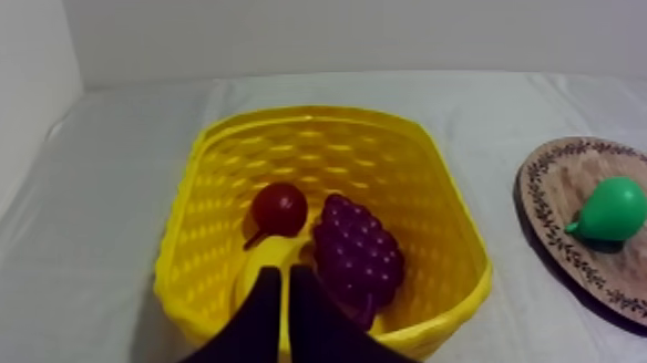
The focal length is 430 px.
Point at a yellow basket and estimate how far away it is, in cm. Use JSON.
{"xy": [206, 241], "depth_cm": 31.2}
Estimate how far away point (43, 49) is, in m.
0.563
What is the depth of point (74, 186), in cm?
49.0
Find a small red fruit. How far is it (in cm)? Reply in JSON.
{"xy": [279, 208], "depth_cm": 35.8}
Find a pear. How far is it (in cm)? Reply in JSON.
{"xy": [606, 208], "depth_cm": 32.0}
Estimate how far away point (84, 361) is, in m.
0.292
